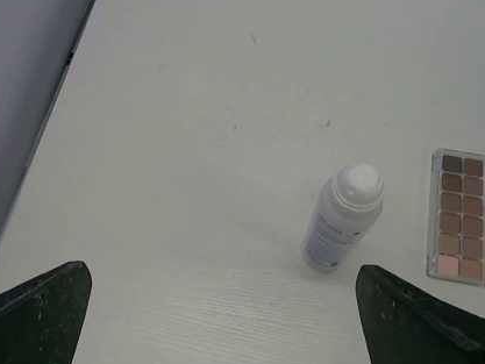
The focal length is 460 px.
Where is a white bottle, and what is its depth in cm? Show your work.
Location: (349, 206)
Edges: (318, 200), (365, 232)
Size in the image = √((365 − 318)² + (232 − 200)²) = 57 px
Real size ≈ 3.8 cm
Depth = focal length × real size ÷ size in the image = 460 × 3.8 ÷ 57 = 30.7 cm
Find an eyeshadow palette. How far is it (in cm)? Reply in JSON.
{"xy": [457, 230], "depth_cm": 42.2}
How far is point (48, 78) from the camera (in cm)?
50.0
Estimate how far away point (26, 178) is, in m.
0.452
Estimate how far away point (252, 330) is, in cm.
39.8
